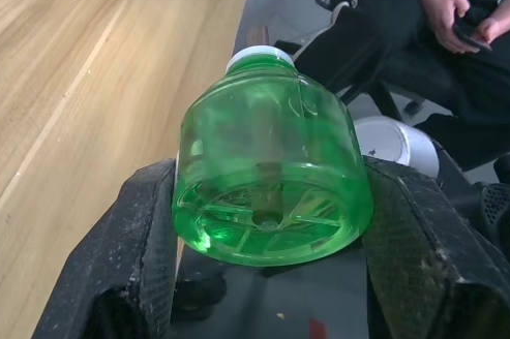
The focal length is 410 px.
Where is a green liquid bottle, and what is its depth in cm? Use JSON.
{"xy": [272, 190], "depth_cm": 7.8}
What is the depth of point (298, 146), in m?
0.079
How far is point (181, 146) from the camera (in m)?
0.090
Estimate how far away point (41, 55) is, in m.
0.274
